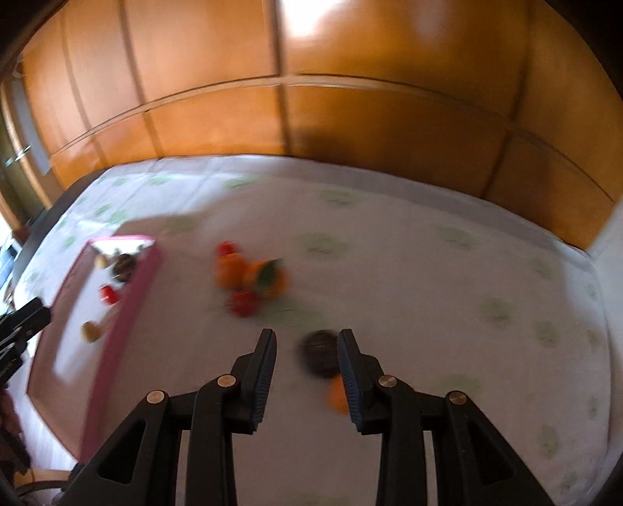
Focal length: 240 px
Input: What depth would a depth sensor at the camera report for the dark round fruit at (320, 352), in cm?
Output: Maybe 18.9 centimeters.
Input: distance from camera to the small orange fruit at (338, 395), in cm?
Output: 16.8 centimeters, roughly.
Input: The dark round fruit at (320, 352) from the small orange fruit at (338, 395), distance, in cm?
Output: approx 3.9 centimeters
Input: Which object has the greater depth, pixel (436, 144) or pixel (395, 431)?
Output: Pixel (436, 144) lies farther out.
